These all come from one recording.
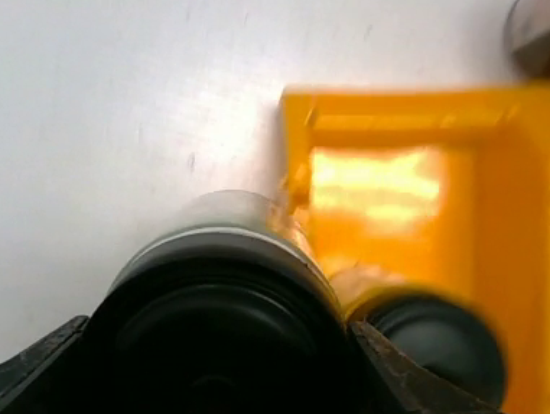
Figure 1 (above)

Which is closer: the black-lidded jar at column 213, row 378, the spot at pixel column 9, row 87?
The black-lidded jar at column 213, row 378.
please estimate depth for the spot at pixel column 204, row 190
~31.4 cm.
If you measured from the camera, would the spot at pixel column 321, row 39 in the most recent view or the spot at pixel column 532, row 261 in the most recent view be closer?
The spot at pixel column 532, row 261 in the most recent view.
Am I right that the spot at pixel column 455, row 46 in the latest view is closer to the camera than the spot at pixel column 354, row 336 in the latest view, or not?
No.
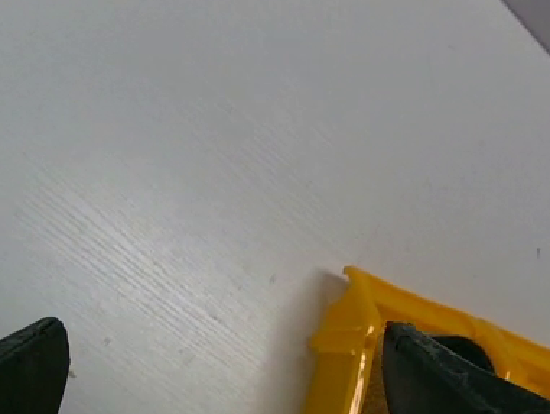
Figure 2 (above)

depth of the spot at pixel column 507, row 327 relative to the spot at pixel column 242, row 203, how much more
~7.3 cm.
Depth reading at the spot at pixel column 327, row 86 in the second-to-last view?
~32.1 cm.
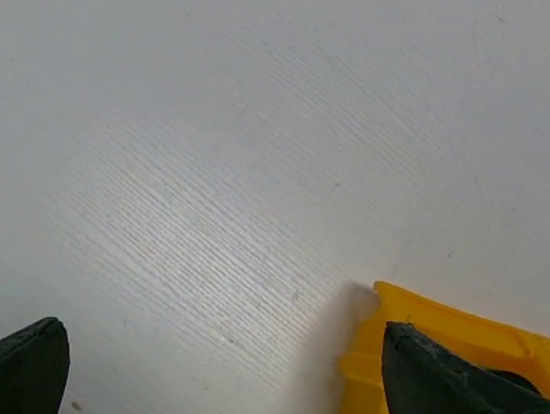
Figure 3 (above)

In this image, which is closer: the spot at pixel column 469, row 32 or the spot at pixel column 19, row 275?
The spot at pixel column 19, row 275.
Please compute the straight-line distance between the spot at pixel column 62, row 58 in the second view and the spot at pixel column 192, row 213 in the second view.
~13.5 cm.
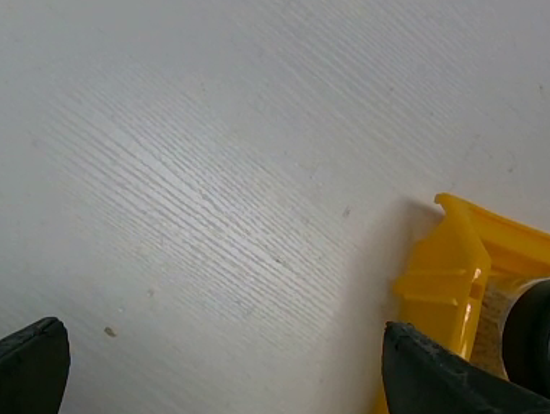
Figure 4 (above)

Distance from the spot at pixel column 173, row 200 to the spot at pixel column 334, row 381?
~14.1 cm.
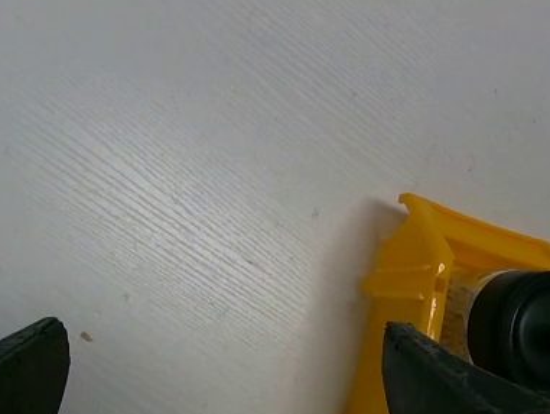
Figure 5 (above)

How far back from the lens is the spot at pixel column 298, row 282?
~34.2 cm.
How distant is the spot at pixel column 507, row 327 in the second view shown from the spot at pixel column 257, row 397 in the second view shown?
~23.5 cm.
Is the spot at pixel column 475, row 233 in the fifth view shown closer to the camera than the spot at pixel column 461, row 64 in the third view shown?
Yes.
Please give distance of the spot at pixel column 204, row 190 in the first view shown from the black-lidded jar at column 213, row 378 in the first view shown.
~20.6 cm.
